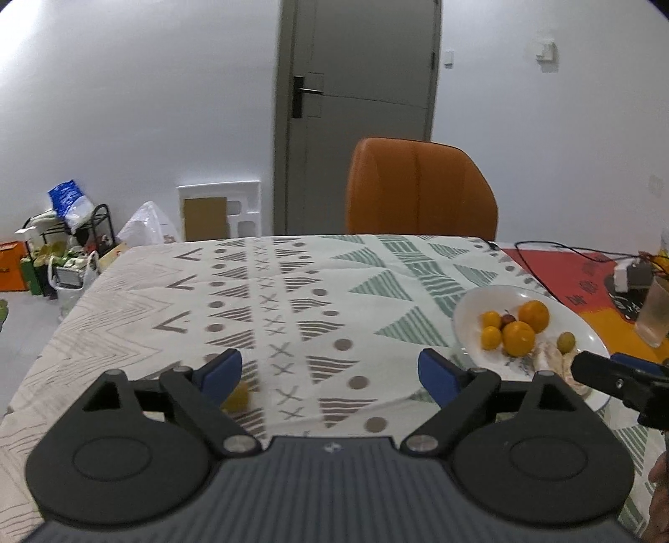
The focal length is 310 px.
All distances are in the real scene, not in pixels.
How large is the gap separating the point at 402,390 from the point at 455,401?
7.55 inches

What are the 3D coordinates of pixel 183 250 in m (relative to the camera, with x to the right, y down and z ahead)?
(-0.237, -0.046, 0.456)

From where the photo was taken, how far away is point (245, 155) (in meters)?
1.502

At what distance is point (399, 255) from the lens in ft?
1.564

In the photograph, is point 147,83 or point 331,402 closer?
point 331,402

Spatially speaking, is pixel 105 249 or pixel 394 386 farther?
pixel 105 249

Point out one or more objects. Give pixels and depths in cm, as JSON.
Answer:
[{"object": "patterned tablecloth", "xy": [138, 309], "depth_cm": 32.2}]

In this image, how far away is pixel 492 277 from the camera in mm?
442

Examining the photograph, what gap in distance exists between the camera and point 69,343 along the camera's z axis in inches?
9.90

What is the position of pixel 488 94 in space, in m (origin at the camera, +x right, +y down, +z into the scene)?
(0.696, -0.821, 1.074)

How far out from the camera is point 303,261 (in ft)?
1.444

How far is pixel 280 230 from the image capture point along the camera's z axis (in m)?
1.751

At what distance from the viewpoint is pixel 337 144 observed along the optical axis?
1565 mm

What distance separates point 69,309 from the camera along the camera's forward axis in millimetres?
1189

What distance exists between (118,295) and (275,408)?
0.886ft

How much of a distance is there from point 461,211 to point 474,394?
840mm

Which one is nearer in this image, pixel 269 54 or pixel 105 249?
pixel 269 54

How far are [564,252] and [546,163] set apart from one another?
1.574ft
